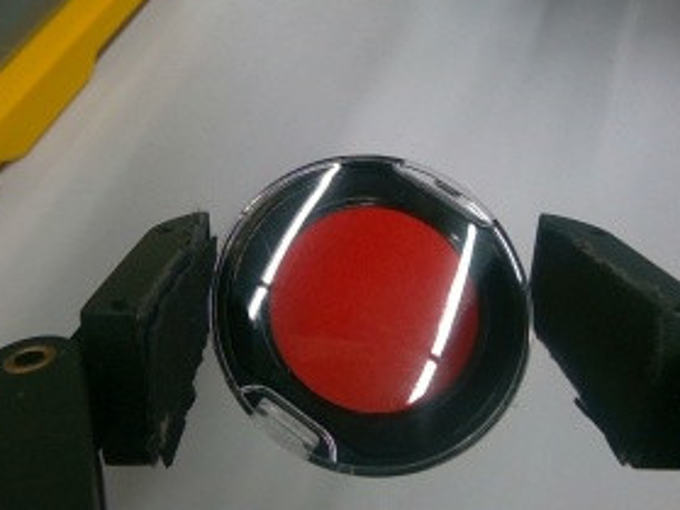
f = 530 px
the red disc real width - 33 mm.
